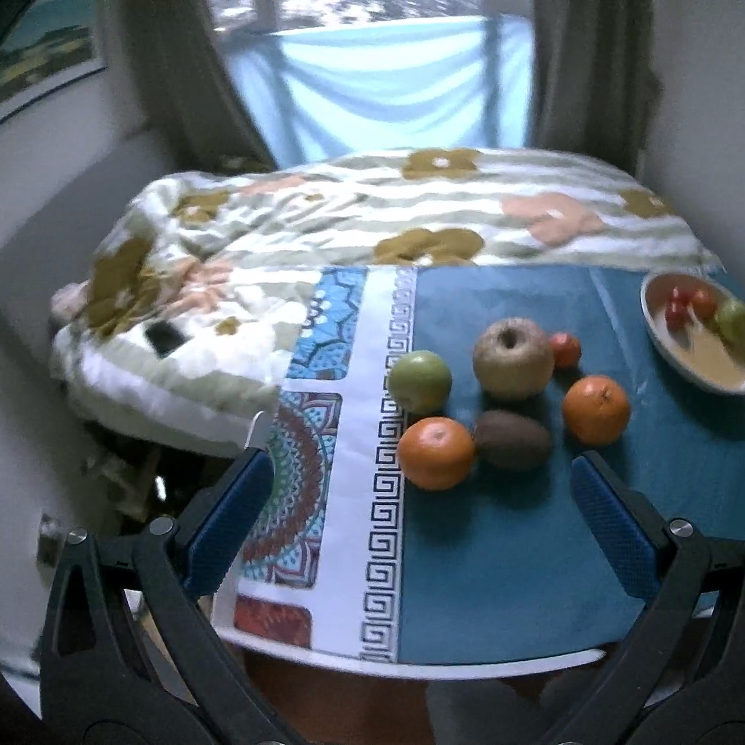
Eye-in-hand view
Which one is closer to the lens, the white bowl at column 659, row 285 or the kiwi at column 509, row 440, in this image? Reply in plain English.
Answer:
The kiwi is the nearer one.
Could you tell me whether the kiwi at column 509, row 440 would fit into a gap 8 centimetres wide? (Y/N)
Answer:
Y
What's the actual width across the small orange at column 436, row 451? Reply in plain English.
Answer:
I'd say 5.6 centimetres.
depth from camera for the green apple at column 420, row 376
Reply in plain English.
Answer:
28.4 centimetres.
